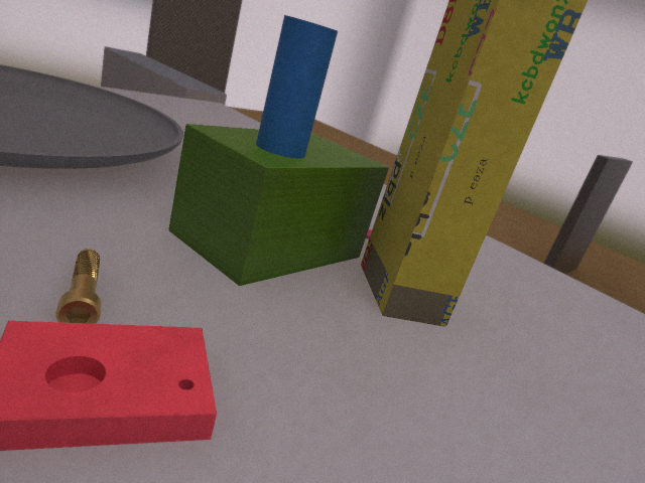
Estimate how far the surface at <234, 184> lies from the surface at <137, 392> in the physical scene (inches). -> 4.9
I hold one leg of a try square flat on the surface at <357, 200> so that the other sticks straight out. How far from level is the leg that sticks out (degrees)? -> 0
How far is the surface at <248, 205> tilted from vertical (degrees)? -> 0
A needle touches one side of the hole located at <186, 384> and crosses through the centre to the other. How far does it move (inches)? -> 0.2
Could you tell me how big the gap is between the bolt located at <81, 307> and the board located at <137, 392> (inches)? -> 0.4
